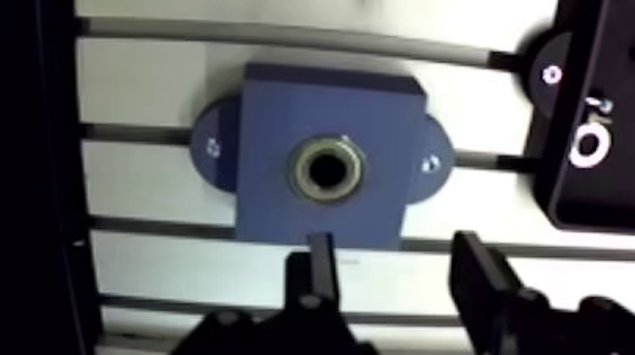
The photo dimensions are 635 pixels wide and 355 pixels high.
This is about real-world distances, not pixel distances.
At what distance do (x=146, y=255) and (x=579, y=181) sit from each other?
8.87 inches

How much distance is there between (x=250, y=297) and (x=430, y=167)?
0.373ft

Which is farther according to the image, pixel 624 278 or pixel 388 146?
pixel 624 278

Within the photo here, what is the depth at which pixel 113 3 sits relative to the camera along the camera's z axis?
0.239m

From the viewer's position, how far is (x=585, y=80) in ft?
0.800

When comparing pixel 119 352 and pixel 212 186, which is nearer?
pixel 212 186

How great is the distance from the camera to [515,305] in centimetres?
13.2

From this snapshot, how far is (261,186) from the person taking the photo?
256mm

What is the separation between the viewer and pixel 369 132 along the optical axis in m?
0.247

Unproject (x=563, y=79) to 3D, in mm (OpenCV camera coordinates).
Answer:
(112, -45, 255)

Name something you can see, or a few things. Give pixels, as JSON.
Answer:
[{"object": "metal ring bearing", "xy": [325, 170]}, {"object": "small silver washer-like ring", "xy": [588, 146]}]

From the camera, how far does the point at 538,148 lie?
0.282m

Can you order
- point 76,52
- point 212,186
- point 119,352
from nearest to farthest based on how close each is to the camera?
point 76,52, point 212,186, point 119,352

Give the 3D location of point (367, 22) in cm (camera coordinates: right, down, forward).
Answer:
(2.2, -6.5, 25.0)

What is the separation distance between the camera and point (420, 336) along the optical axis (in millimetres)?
334

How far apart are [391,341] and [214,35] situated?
196mm

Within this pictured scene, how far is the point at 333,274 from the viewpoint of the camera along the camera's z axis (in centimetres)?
15.1

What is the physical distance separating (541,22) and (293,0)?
0.364ft
